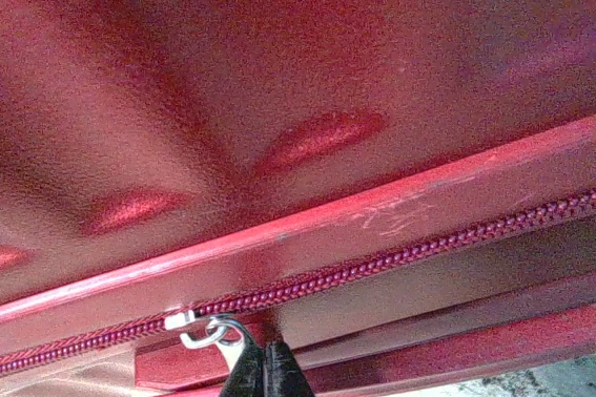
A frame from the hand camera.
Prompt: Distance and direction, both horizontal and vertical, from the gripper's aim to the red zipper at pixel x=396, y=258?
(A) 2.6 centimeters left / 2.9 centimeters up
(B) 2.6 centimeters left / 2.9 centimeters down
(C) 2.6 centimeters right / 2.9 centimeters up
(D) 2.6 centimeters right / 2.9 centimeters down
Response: (C) 2.6 centimeters right / 2.9 centimeters up

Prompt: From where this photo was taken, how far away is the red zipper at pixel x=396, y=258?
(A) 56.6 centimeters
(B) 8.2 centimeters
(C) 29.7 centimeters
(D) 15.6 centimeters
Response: (B) 8.2 centimeters

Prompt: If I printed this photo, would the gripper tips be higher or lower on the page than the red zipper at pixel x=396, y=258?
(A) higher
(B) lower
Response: (B) lower

